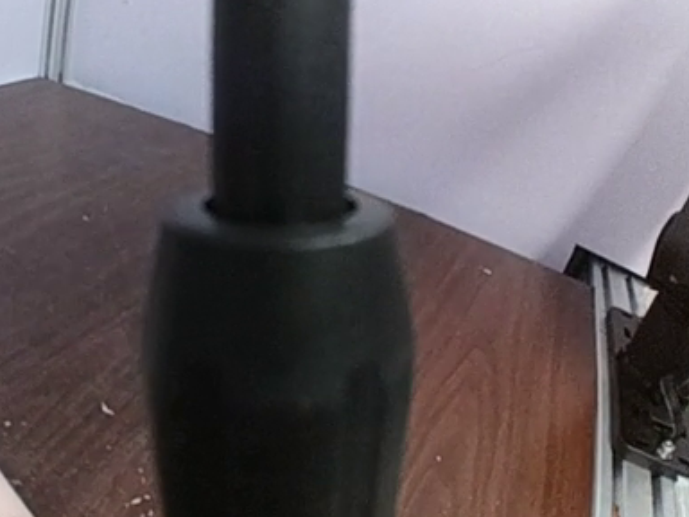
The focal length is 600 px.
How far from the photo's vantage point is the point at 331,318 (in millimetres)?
44

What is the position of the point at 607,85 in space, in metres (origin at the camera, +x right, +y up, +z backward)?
(0.263, 0.170, -0.548)

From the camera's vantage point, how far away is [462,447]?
0.316 meters

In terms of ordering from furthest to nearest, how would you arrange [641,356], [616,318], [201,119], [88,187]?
[201,119]
[616,318]
[88,187]
[641,356]

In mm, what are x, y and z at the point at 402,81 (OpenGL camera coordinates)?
(63, 184, -614)

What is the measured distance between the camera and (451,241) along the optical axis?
555 mm

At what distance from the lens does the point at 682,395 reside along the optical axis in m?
0.386

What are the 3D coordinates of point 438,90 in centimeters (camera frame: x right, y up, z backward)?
(9.9, 17.2, -60.5)

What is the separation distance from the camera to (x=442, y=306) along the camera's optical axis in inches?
17.50

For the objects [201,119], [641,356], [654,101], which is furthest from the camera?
[201,119]

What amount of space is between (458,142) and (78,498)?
50.9cm

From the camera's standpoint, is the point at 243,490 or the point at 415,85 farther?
the point at 415,85

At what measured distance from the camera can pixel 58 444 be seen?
240mm

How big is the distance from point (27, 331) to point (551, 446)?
0.308 meters

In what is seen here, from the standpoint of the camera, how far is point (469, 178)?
628 millimetres

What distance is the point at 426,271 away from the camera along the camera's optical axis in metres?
0.487

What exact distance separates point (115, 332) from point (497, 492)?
225mm

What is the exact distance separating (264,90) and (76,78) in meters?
0.833

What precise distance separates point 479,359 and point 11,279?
0.306 metres

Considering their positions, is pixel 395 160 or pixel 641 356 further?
pixel 395 160

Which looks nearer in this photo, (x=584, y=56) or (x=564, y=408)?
(x=564, y=408)

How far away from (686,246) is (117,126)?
21.15 inches

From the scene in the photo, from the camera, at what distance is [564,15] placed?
1.762 ft
